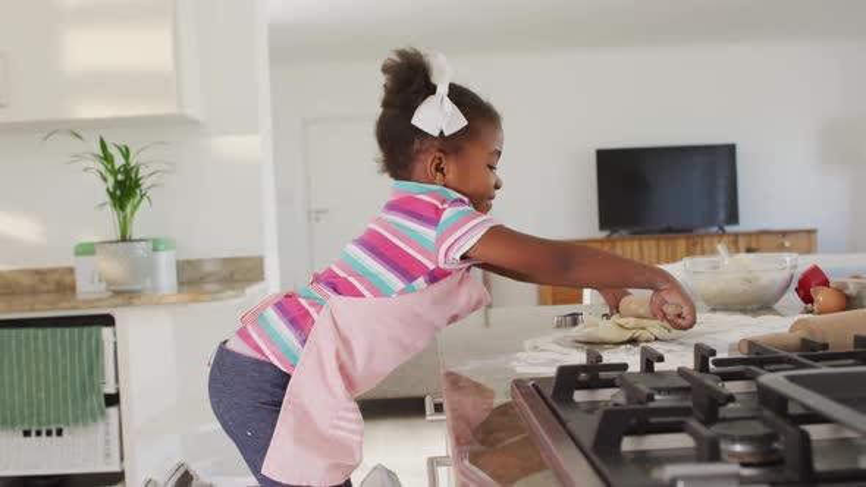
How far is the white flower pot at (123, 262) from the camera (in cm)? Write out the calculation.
Edges: (96, 261), (152, 261)
Physical size ≈ 18.5 cm
Size in the image = 152 - 96 = 56 px
Focal length ≈ 820 px
Distance from the camera = focal length * physical size / size in the image = 820 * 18.5 / 56 = 270.9 cm
